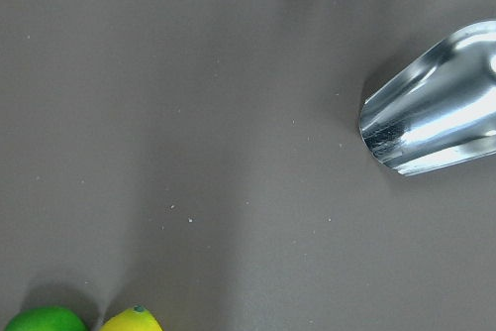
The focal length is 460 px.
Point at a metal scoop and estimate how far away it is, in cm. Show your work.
Pixel: (458, 100)
Opposite edges: (443, 40), (475, 158)
Apparent size = √((475 − 443)² + (158 − 40)²) = 122 px
True size ≈ 9.5 cm
Distance = focal length × true size / apparent size = 460 × 9.5 / 122 = 35.8 cm
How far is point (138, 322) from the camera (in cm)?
35.5
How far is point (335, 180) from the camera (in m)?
0.379
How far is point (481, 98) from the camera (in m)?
0.343
